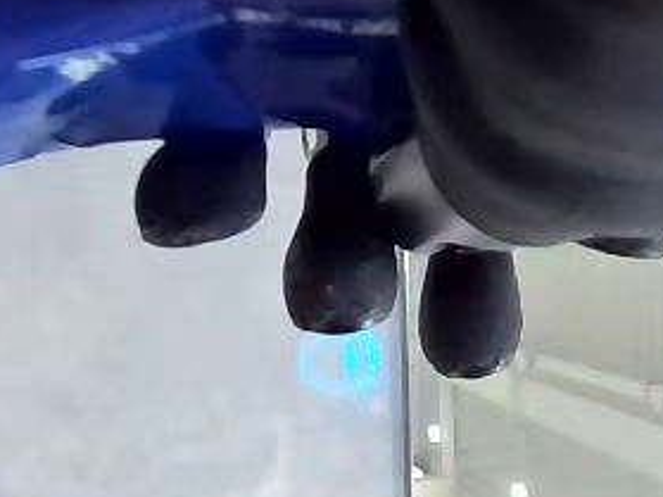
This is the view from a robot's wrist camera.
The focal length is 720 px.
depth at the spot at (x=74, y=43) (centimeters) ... 8
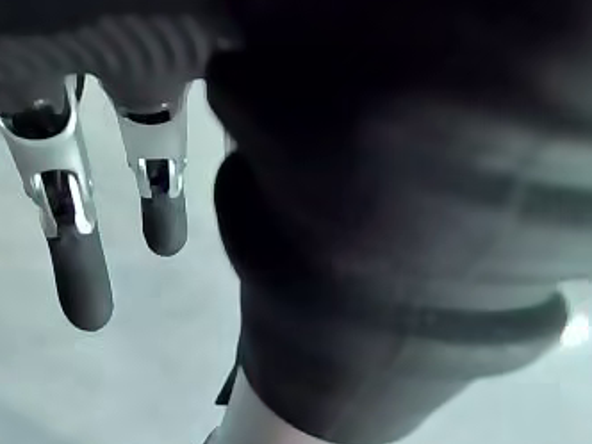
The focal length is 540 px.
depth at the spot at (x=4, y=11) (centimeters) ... 8
